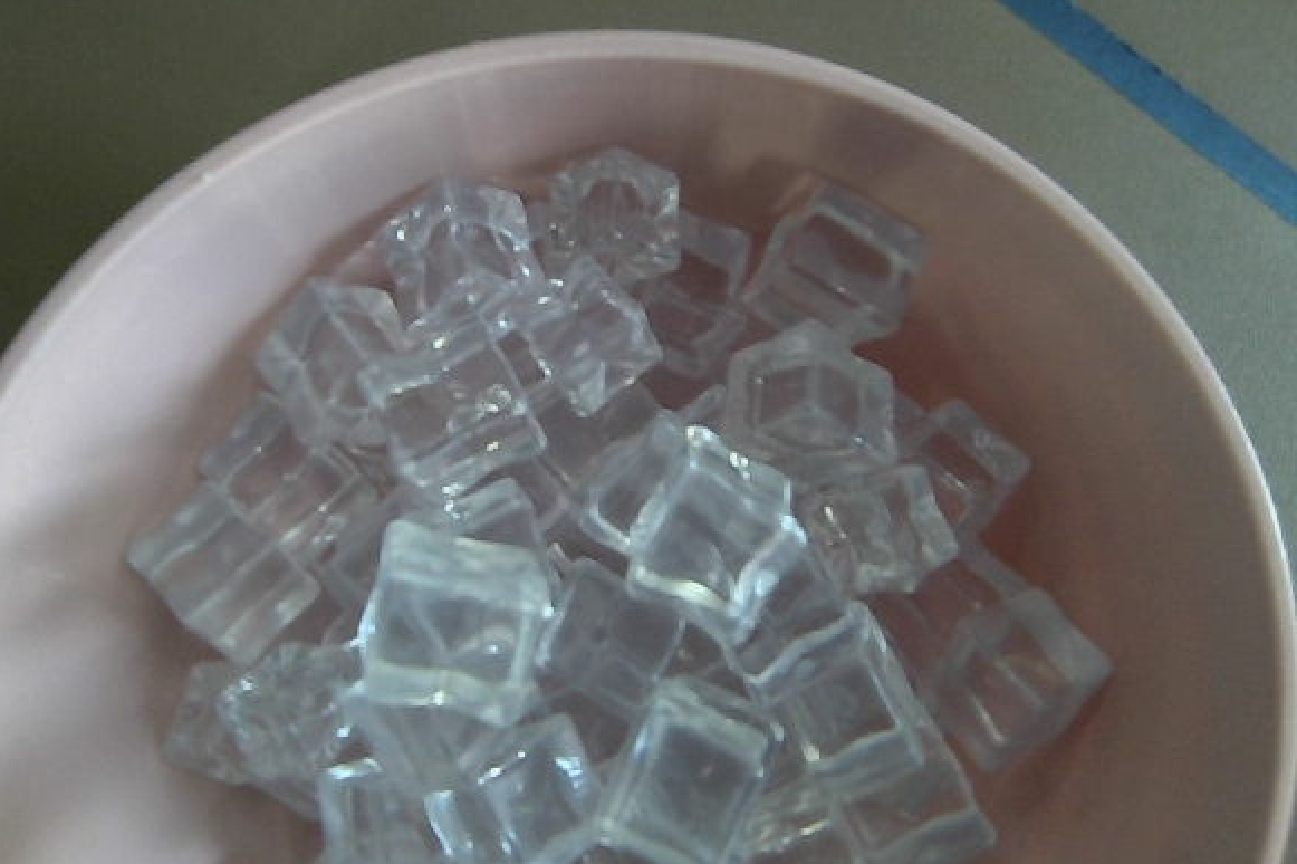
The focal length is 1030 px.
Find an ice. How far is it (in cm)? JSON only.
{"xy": [842, 260], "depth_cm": 18.4}
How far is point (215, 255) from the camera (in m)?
0.16
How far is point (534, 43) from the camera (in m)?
0.14
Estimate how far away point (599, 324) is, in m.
0.18
